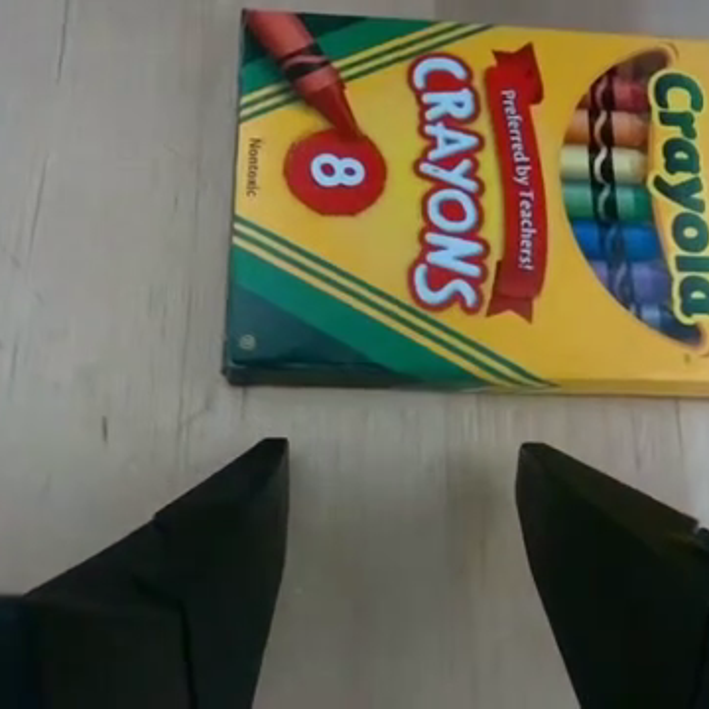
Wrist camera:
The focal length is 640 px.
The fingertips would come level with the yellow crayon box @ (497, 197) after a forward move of 2.2cm.
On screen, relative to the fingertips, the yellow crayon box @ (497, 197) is higher.
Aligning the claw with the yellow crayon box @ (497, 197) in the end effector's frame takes 1.8cm to the right and 4.4cm up.
